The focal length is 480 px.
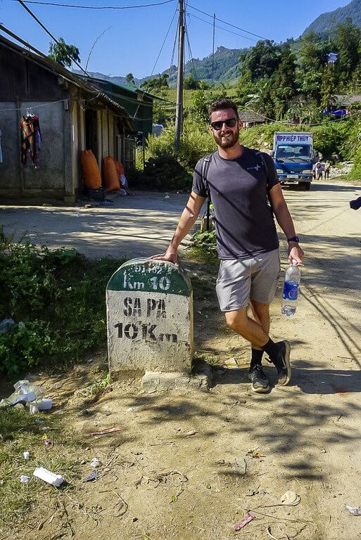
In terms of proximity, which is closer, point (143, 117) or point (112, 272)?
point (112, 272)

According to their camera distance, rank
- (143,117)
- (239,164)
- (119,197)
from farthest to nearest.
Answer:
1. (143,117)
2. (119,197)
3. (239,164)

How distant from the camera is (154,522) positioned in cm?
244

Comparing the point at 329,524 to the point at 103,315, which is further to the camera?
the point at 103,315

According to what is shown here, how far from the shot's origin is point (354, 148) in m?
37.9

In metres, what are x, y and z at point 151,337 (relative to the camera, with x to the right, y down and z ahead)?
(-0.23, 0.53, 3.80)

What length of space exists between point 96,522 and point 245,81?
75.6m

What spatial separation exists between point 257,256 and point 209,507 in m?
1.59

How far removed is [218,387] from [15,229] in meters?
6.35

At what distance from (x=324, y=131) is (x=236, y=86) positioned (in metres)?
38.2

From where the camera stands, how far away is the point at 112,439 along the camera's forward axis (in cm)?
318

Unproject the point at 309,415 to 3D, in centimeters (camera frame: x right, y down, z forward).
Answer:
(88, 99, 326)

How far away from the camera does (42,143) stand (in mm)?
13281

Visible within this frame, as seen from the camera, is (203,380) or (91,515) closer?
(91,515)

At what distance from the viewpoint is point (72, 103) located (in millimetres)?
12977

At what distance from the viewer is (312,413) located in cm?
329

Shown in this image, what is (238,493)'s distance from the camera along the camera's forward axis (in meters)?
2.58

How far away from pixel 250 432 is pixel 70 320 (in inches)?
109

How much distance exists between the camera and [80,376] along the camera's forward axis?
454 centimetres

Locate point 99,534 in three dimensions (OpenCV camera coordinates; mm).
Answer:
(-404, 1318, 2389)

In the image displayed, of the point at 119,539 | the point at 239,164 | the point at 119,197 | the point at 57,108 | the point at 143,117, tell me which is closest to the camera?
the point at 119,539

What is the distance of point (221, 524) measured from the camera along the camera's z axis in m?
2.37

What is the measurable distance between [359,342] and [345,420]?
1.51 m
